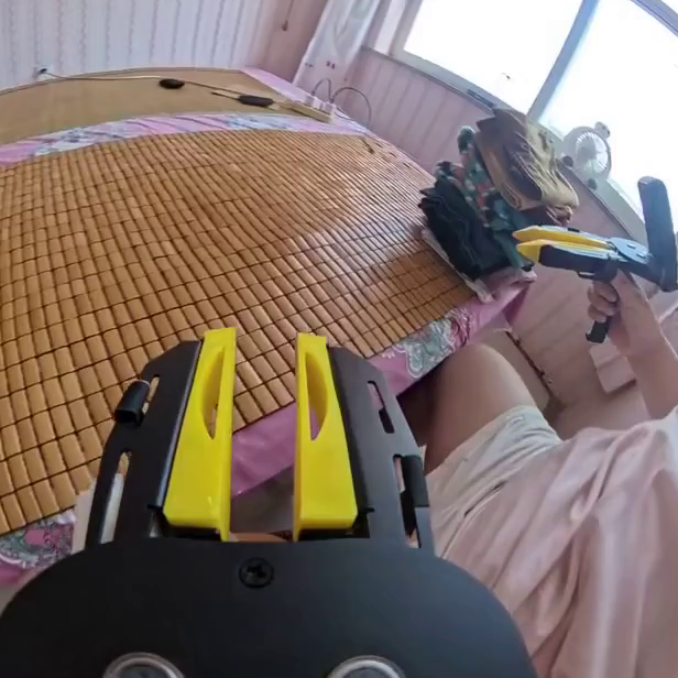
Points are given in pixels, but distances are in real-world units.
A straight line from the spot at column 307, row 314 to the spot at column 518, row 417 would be 45.7 centimeters long.
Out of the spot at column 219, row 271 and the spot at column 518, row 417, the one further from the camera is the spot at column 219, row 271.
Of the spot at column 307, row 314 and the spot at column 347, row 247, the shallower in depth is the spot at column 307, row 314.
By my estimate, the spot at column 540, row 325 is 226.8 centimeters from the camera.
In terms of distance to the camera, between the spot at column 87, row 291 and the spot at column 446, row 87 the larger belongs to the spot at column 446, row 87.
